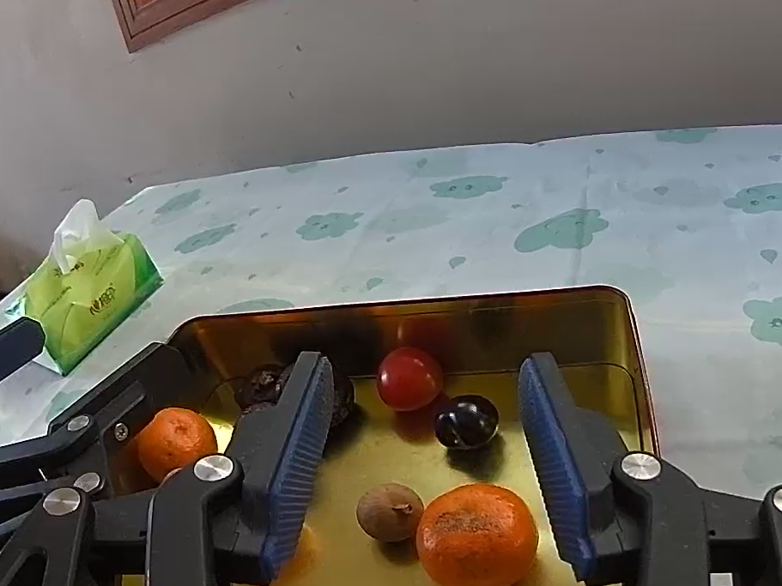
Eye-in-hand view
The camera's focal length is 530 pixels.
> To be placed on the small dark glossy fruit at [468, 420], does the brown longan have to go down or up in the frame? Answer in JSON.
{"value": "up"}
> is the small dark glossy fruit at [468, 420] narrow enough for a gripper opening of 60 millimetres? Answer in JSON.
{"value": true}
